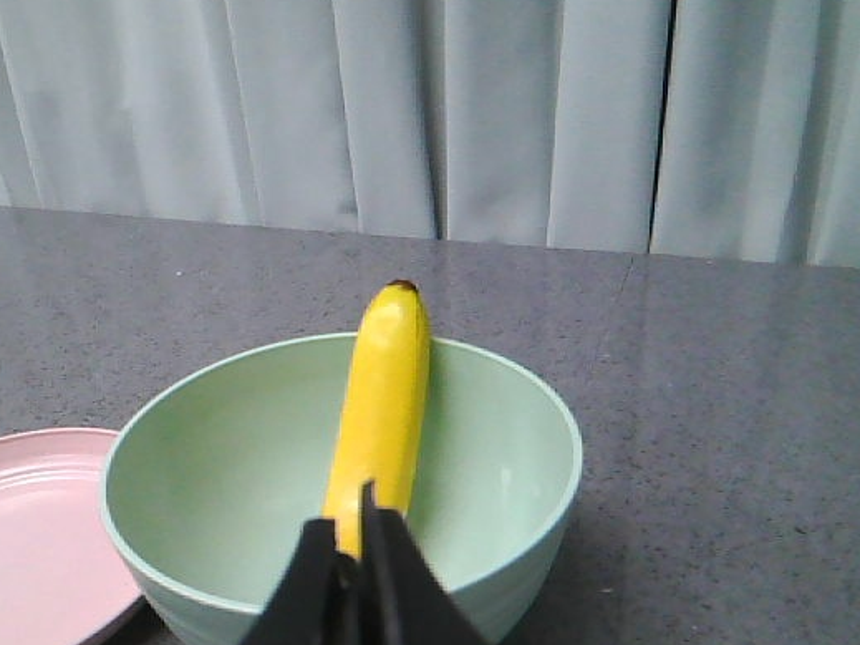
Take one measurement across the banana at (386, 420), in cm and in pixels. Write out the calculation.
True span ≈ 3.8 cm
Endpoints: (342, 412), (420, 427)
Span in pixels = √((420 - 342)² + (427 - 412)²) = 79 px
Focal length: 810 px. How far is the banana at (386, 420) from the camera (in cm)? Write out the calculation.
Distance = focal length × true span / span in pixels = 810 × 3.8 / 79 = 39.0 cm
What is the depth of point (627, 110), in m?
0.69
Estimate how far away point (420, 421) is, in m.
0.39
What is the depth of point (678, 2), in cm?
63.6
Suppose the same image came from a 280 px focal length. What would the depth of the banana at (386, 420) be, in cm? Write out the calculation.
Distance = focal length × true span / span in pixels = 280 × 3.8 / 79 = 13.5 cm
